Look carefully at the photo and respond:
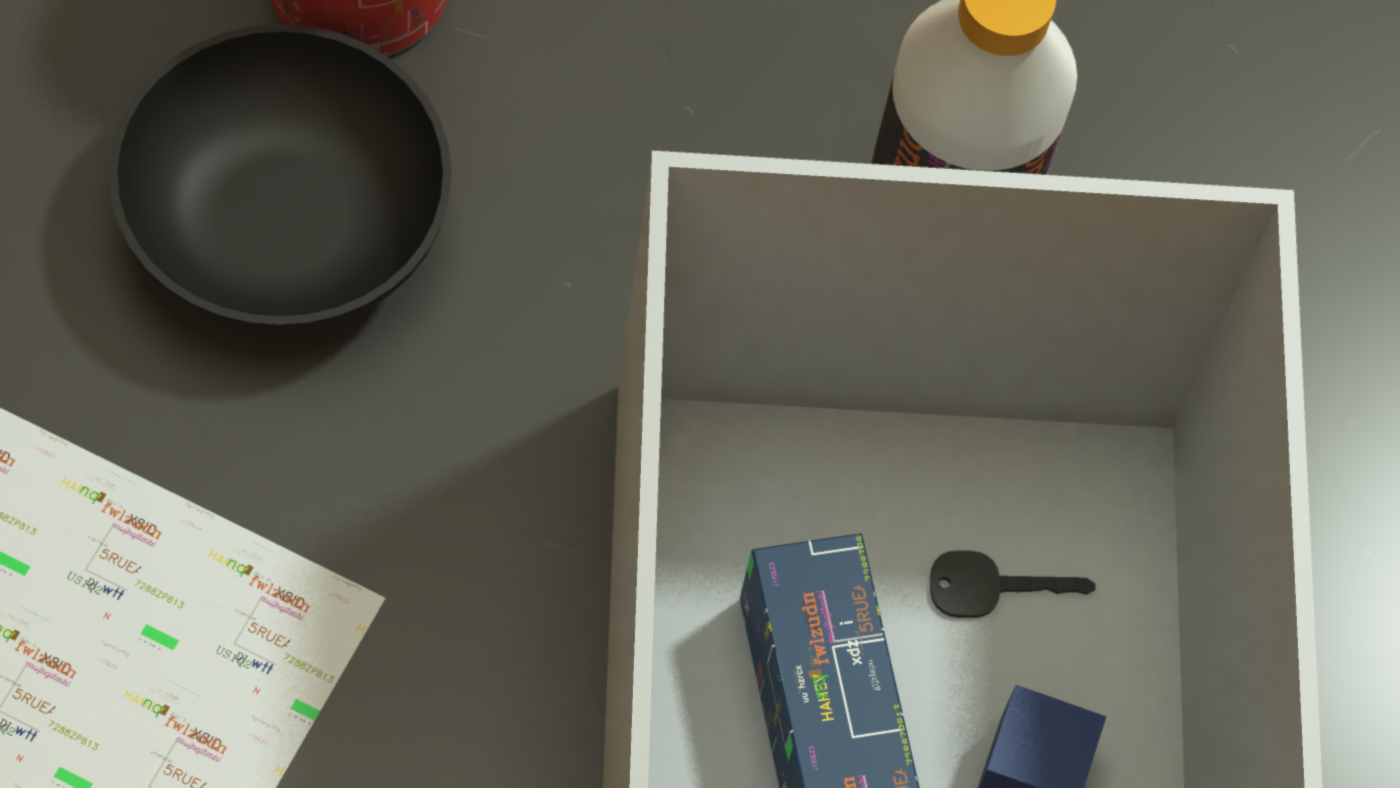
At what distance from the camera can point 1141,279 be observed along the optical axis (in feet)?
3.963

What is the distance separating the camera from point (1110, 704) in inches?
49.76

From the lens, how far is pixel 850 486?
1.291m

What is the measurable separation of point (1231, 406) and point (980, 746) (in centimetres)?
14.5

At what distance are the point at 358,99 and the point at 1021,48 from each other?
0.255 metres

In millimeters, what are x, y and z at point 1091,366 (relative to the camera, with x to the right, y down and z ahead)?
(133, -9, 1267)

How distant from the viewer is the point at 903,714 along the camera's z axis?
1256 millimetres

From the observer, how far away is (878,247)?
119.3 cm

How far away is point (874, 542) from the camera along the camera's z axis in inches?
50.48

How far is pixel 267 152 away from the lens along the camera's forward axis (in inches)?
52.22

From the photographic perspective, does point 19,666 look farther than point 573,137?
No

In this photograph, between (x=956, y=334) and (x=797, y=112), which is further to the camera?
(x=797, y=112)

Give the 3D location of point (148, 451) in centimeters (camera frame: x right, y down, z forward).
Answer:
(-18.9, 2.0, 127.8)

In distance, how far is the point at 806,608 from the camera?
4.006 feet

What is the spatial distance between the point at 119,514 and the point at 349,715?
10.7 centimetres

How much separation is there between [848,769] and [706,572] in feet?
0.345
